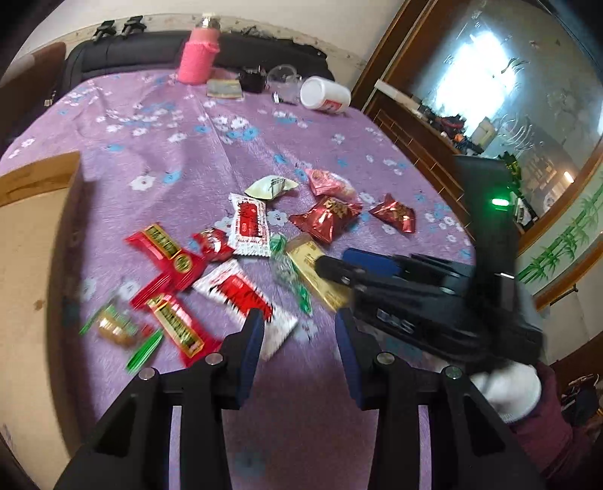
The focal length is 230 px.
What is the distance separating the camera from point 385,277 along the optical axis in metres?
0.137

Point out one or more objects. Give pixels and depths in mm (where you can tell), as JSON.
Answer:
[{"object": "yellow packet", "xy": [311, 273], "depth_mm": 202}, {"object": "red-and-white packet", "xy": [241, 292], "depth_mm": 160}, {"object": "open cardboard box", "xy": [34, 241]}]

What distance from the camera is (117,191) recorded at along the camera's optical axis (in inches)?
6.85

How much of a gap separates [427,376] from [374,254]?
14.3cm

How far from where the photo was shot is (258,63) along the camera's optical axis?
105.2cm

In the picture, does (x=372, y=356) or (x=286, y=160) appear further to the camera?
(x=286, y=160)

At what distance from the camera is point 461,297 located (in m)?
0.107

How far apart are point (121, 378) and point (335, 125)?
57.5 cm

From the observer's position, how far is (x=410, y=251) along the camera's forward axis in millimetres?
296

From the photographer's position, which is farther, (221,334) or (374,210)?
(374,210)

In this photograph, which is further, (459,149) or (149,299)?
(459,149)

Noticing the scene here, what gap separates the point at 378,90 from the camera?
1.180m

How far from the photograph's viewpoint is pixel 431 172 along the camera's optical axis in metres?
0.931

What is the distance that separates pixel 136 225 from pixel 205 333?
117 mm

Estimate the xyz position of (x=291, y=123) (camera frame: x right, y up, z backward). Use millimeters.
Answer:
(-17, 251, -398)

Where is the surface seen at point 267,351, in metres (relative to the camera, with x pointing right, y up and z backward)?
(-0.023, -0.070, -0.155)

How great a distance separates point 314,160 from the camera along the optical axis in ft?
1.100

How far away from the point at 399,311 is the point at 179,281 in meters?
0.145
